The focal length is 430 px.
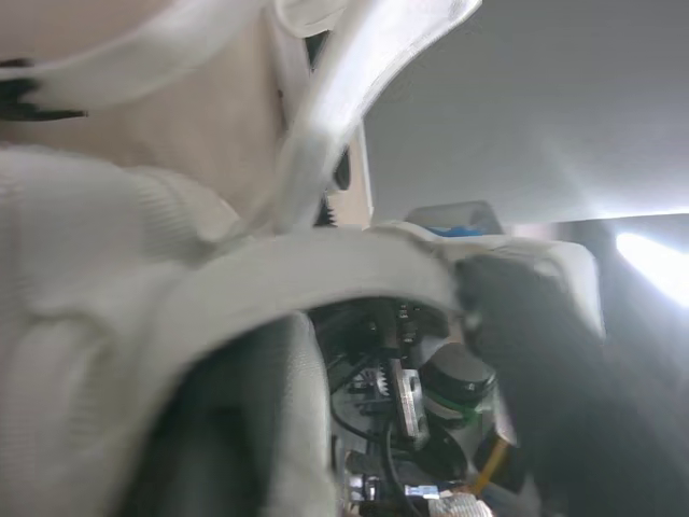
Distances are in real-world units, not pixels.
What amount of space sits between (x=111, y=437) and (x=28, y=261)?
1.21 inches

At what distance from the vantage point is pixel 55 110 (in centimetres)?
10.0

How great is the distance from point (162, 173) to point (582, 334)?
0.085m

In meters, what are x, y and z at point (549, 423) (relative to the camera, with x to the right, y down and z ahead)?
(0.033, 0.028, 0.070)

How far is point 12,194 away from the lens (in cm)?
6.6

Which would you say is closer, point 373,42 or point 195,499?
point 195,499

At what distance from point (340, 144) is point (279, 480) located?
0.066 metres

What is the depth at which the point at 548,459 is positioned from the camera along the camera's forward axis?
69 millimetres

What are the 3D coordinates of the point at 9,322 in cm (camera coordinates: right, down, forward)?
(-5.5, 1.1, 6.7)

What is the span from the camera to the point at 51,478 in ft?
0.205

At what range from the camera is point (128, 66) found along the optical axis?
0.328 feet

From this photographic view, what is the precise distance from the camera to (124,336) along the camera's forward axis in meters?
0.070

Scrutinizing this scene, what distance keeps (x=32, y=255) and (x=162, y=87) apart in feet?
0.260

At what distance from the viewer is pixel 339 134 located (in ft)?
0.299

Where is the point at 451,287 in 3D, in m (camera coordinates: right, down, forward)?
(0.020, 0.006, 0.082)

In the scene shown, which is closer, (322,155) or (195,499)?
(195,499)

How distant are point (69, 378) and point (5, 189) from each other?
1.23 inches

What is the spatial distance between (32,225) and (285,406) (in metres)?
0.050

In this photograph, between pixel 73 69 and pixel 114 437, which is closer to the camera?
pixel 114 437

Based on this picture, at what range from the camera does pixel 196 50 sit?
11.7 centimetres

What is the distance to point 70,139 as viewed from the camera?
0.375 ft
